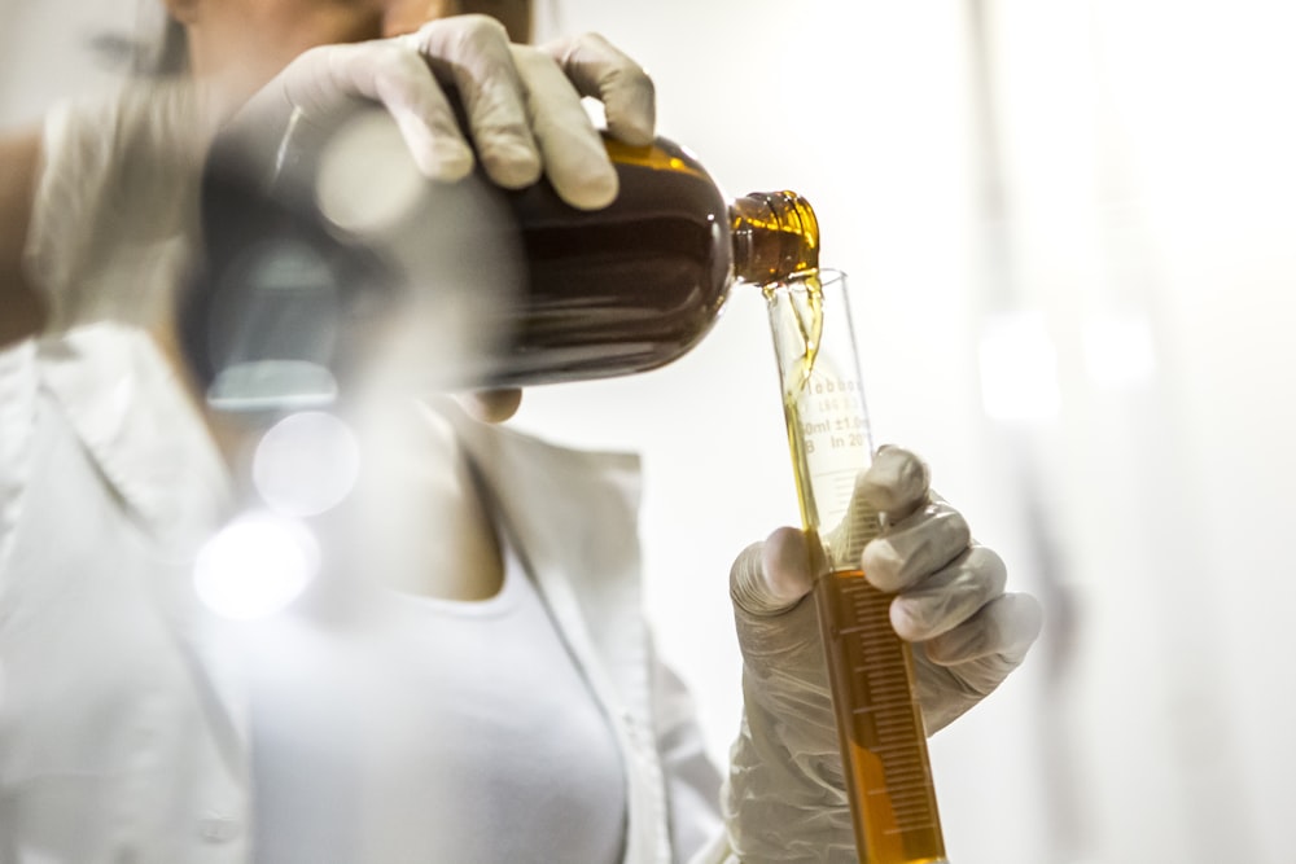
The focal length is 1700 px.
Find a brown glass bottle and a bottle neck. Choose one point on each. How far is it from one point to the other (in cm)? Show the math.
Brown glass bottle: pixel (550, 305), depth ≈ 49.5 cm
Bottle neck: pixel (773, 236), depth ≈ 52.3 cm
Offset across the image ≈ 7.1 cm
Depth offset = 52.3 − 49.5 = 2.8 cm
Distance = √(offset across the image² + depth offset²) = √(7.1² + 2.8²) = 7.6 cm
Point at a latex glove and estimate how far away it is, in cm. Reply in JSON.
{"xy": [489, 93], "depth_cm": 48.1}
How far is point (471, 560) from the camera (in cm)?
73.4
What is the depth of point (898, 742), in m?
0.490
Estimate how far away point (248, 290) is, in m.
0.483
